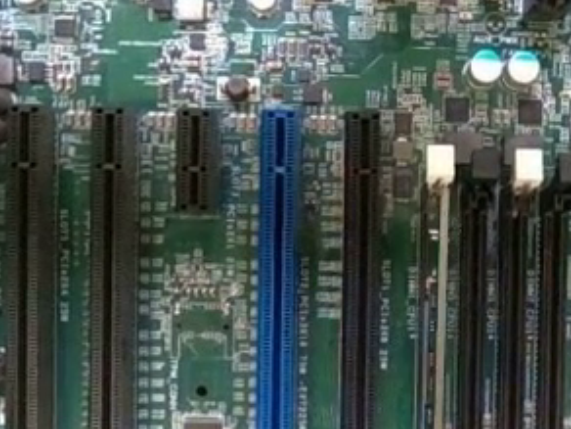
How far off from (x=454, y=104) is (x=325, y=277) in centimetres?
5.5

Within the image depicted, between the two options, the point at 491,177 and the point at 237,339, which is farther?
the point at 237,339

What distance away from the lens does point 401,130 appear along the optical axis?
0.644ft

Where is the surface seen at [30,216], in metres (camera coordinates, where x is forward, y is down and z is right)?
(0.191, 0.001, -0.060)

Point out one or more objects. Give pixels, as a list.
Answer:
- ram (439, 406)

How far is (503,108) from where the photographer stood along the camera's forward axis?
0.195 meters

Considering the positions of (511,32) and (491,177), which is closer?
(491,177)

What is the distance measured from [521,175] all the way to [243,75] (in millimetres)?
74

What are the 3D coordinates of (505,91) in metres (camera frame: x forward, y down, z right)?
(0.196, -0.031, 0.056)

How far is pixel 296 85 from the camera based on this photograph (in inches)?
7.88

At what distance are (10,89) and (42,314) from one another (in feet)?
0.187

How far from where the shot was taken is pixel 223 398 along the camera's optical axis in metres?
0.194

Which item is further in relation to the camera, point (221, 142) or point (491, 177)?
point (221, 142)

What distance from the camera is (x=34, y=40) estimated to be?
20.6cm

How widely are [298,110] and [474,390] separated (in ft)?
0.270

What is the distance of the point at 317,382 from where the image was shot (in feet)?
0.633

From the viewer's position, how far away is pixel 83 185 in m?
0.202

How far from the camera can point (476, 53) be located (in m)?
0.197
